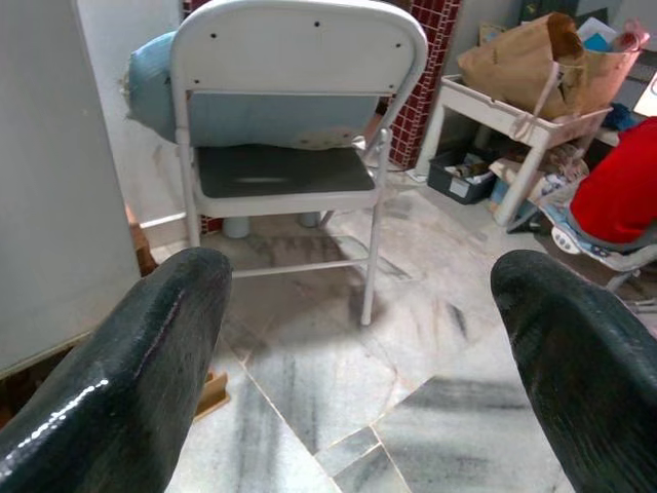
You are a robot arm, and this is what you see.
Q: How far back from the spot at pixel (48, 358) is the spot at pixel (456, 238) along the optical axis?
A) 118.1 centimeters B) 70.7 centimeters
A: B
Q: How far back from the spot at pixel (140, 52) is the spot at pixel (542, 184) along the optical axis?
A) 78.2 centimeters B) 51.1 centimeters
A: A
Q: How far back from the spot at pixel (169, 317) is the spot at pixel (352, 362) along the optical axis?
A) 169.9 centimeters B) 93.5 centimeters C) 51.5 centimeters
A: B
Q: Along the viewing direction, how far away is the spot at pixel (239, 460)?
A) 80.7 centimeters B) 40.5 centimeters C) 10.2 centimeters D) 20.4 centimeters
A: A
Q: How far would I have to move to get from the spot at pixel (239, 460) to the spot at pixel (456, 238) in a straight line?
A) 195.7 centimeters B) 98.3 centimeters C) 24.8 centimeters D) 49.3 centimeters
A: B
